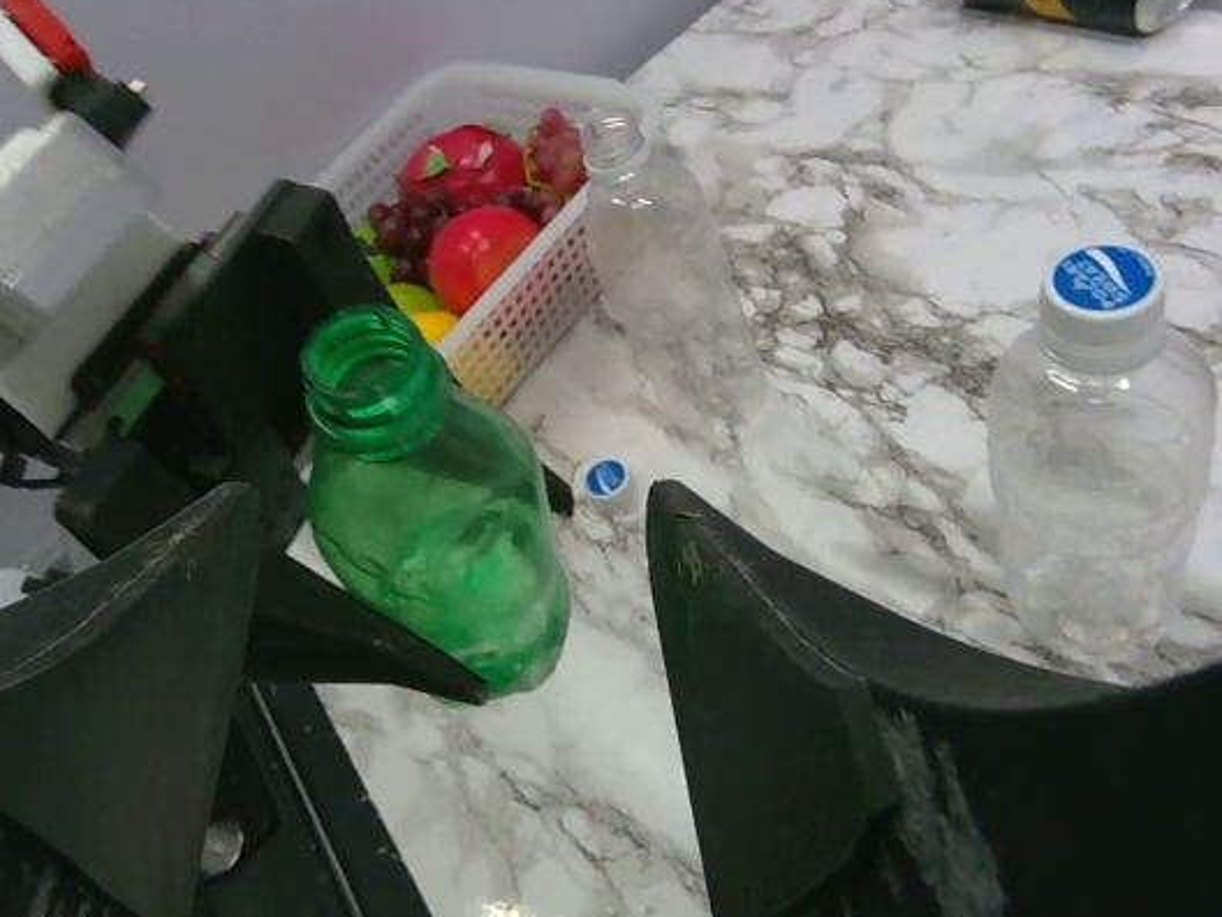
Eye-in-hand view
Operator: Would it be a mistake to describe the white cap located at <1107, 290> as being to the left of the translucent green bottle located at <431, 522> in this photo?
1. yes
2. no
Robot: 1. yes
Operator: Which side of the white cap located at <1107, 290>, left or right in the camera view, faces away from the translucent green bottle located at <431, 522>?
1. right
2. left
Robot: 1. right
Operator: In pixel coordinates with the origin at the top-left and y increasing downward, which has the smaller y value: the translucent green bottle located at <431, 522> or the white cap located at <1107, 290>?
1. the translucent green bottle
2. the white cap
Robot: 2. the white cap
